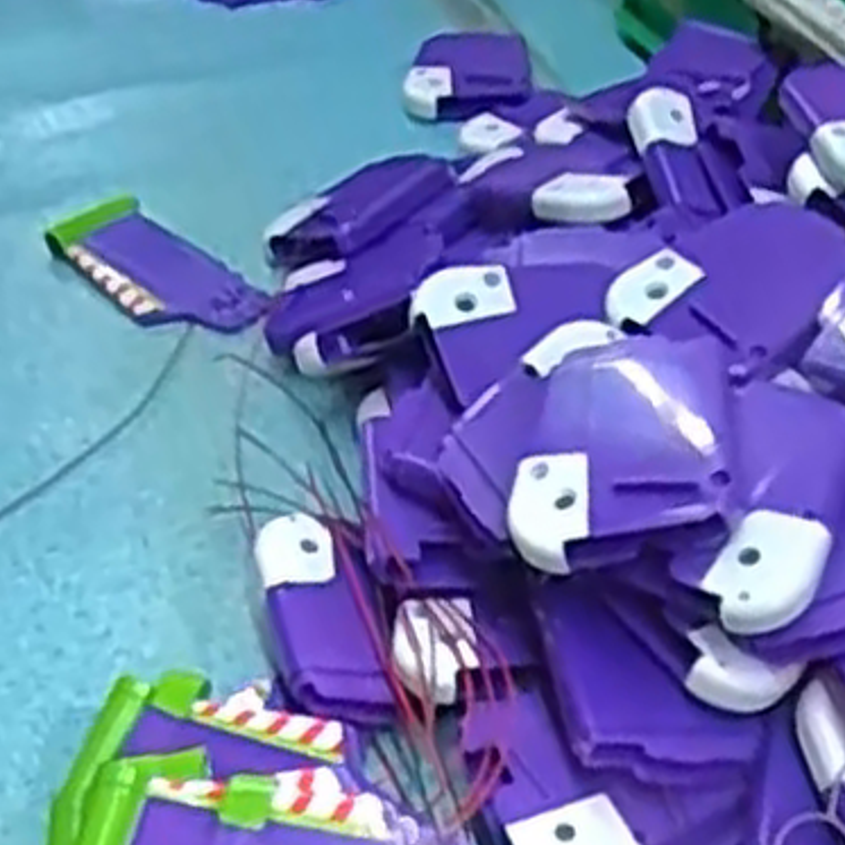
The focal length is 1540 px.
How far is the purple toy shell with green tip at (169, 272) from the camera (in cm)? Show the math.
Endpoints: (72, 213), (239, 331)
True span ~ 7.2 cm
Span in the image = sqrt((239 - 72)**2 + (331 - 213)**2) = 204 px
Depth = focal length * true span / span in the image = 1540 * 7.2 / 204 = 54.4 cm
